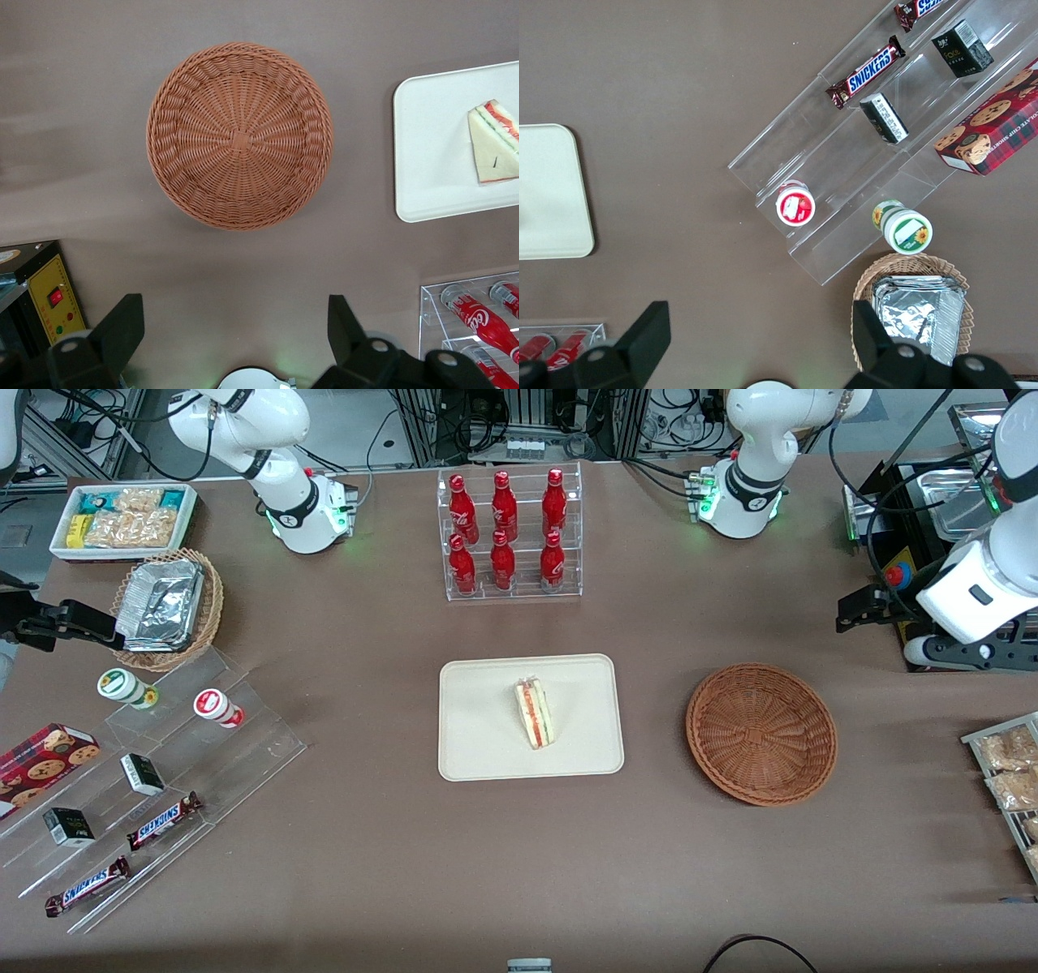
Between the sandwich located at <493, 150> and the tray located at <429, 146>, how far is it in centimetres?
9.7
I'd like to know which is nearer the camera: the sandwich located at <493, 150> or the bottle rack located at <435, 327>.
sandwich
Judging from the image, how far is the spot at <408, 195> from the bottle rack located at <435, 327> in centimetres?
32.5
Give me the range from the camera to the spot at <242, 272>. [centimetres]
62.5
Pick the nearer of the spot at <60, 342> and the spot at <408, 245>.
spot at <60, 342>
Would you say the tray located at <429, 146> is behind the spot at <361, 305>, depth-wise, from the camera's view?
nope
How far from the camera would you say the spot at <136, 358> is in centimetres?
67.3
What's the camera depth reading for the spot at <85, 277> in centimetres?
60.8
